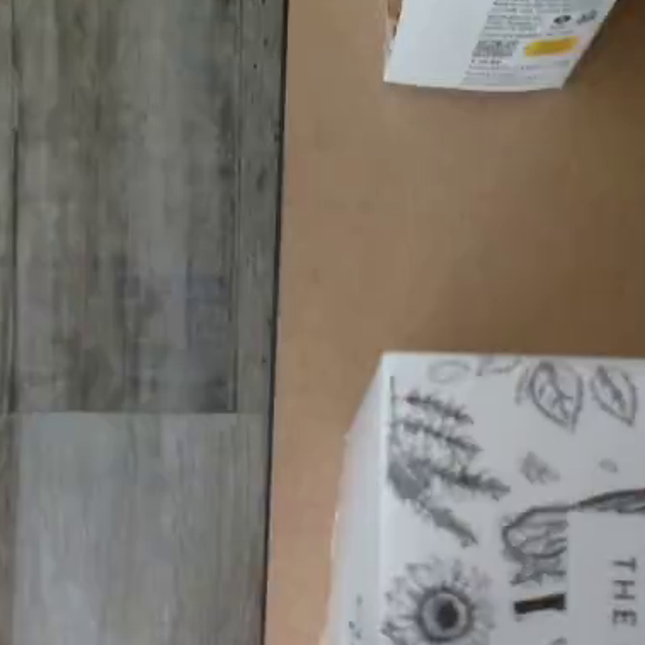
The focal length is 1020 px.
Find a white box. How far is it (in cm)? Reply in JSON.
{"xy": [468, 28], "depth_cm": 28.4}
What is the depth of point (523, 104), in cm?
33.2
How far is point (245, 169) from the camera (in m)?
0.405
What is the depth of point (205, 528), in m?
0.390
